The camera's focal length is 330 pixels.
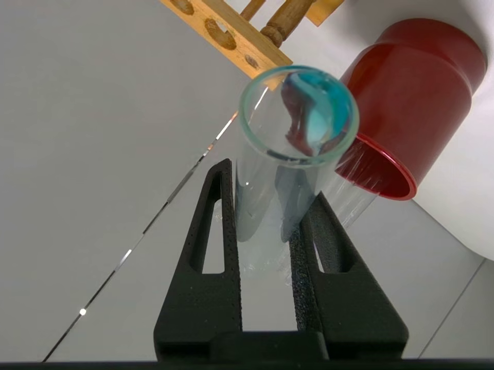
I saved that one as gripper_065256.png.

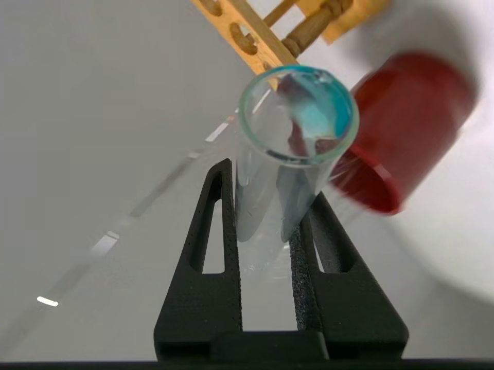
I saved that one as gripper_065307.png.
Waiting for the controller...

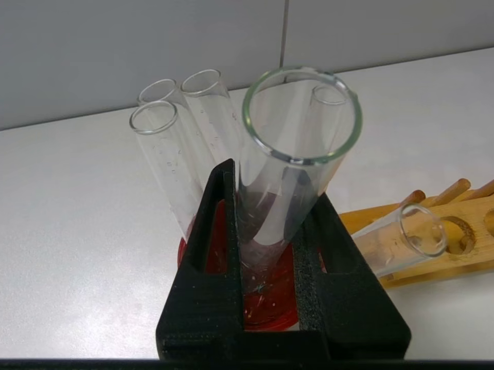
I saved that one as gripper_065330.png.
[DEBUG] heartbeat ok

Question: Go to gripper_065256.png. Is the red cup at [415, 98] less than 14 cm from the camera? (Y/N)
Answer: N

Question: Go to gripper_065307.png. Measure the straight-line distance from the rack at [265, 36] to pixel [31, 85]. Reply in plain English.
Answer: That's roughly 29.0 cm.

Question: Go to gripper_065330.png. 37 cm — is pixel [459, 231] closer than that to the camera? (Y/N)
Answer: Y

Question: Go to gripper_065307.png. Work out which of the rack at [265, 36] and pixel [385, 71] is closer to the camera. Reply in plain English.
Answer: Looks like the rack at [265, 36].

